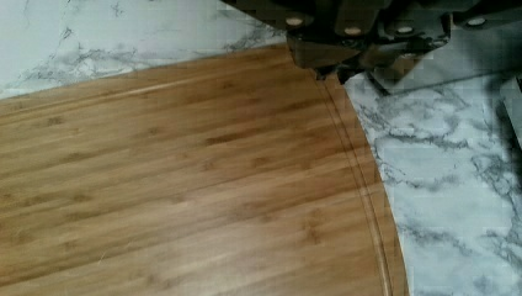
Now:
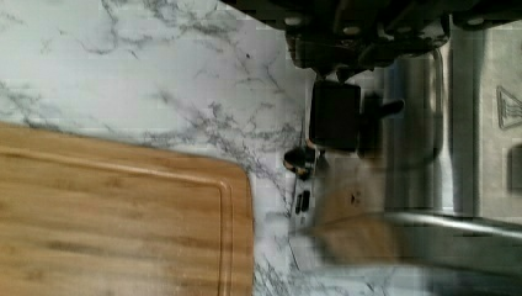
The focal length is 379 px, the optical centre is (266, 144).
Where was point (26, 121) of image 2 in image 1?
[134, 70]
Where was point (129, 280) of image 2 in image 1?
[273, 144]
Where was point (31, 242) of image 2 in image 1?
[193, 145]
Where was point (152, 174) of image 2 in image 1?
[250, 69]
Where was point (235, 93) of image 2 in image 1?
out of view
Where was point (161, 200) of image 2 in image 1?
[267, 84]
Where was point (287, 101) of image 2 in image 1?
out of view
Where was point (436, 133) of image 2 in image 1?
out of view
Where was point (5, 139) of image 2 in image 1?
[134, 84]
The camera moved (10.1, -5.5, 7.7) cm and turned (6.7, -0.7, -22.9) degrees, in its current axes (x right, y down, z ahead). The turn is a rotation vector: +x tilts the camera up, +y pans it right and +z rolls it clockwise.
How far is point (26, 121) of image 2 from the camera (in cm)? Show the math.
Same point in image 1: (134, 70)
Lens distortion: small
Corrected for the turn = (134, 70) rotated by (-6.7, 0.7, 22.9) degrees = (172, 71)
Shift in x = 172 - 26 = 146 px
Pixels from centre = 172 - 266 = -94 px
Depth = (focal length * move right - pixels from centre * move ahead) / shift = (379 * 10.1 - (-94) * 7.7) / 146 = (3827.9 - (-723.8)) / 146 = 4551.7 / 146 = 31.2 cm
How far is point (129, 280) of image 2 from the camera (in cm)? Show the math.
Same point in image 1: (273, 144)
Lens distortion: small
Corrected for the turn = (273, 144) rotated by (-6.7, 0.7, 22.9) degrees = (268, 191)
Shift in x = 268 - 129 = 139 px
Pixels from centre = 268 - 266 = 2 px
Depth = (focal length * move right - pixels from centre * move ahead) / shift = (379 * 10.1 - 2 * 7.7) / 139 = (3827.9 - 15.4) / 139 = 3812.5 / 139 = 27.4 cm
